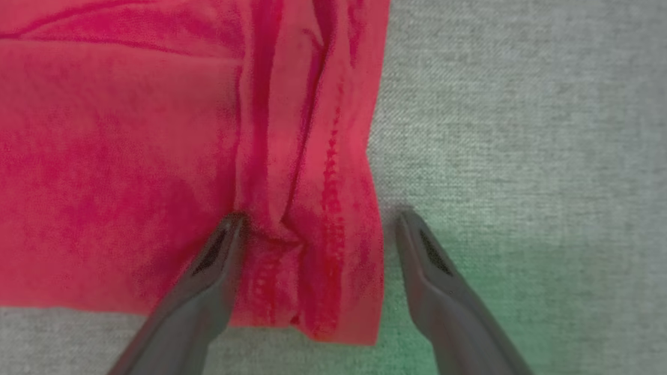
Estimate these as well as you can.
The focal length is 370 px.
The camera sees point (x=291, y=159) at a depth of nine centimetres.
Measured from the camera, point (x=46, y=73) is nine centimetres away.
distance from point (x=64, y=271) to point (x=291, y=159) is roughly seven centimetres
Looking through the camera, point (x=126, y=79) is about nine centimetres away.
Relative to the camera, point (x=413, y=259) sits at a depth of nine centimetres.
